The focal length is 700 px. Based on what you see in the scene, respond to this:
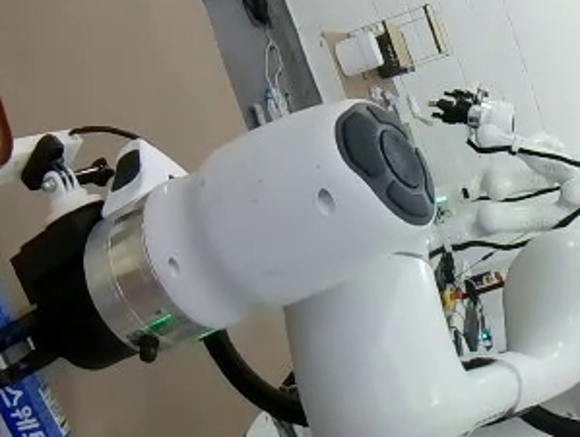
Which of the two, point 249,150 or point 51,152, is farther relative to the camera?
point 51,152

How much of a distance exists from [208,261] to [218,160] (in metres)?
0.05

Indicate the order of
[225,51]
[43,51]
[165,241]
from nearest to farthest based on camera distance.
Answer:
[165,241] < [43,51] < [225,51]

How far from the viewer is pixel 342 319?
0.38 m

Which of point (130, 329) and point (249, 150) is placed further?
point (130, 329)

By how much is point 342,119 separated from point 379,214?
50 millimetres

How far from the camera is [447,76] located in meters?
4.20

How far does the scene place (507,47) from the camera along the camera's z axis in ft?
13.17

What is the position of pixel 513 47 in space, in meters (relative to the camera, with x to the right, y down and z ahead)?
(1.302, -1.053, 4.002)

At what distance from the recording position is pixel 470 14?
158.69 inches

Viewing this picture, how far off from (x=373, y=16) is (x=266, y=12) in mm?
655

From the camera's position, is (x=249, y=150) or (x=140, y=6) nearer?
(x=249, y=150)

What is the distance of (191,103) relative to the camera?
97.1 centimetres

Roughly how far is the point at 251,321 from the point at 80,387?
371 millimetres

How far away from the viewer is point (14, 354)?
41.2cm

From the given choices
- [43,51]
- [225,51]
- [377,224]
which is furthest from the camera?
[225,51]

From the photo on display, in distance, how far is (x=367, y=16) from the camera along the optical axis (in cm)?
426.3

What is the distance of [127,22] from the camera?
2.843ft

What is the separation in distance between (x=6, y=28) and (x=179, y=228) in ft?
1.34

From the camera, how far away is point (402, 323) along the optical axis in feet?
1.25

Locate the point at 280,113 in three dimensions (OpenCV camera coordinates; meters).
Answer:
(-0.063, -0.593, 3.964)

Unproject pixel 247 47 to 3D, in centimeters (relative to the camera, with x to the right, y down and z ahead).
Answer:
(-25.0, -93.9, 381.0)

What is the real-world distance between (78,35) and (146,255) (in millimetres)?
480
